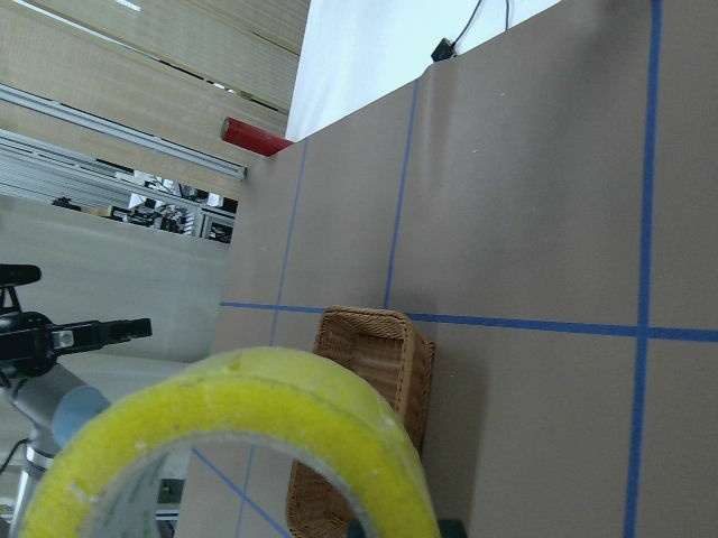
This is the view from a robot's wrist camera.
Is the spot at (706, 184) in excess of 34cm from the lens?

yep

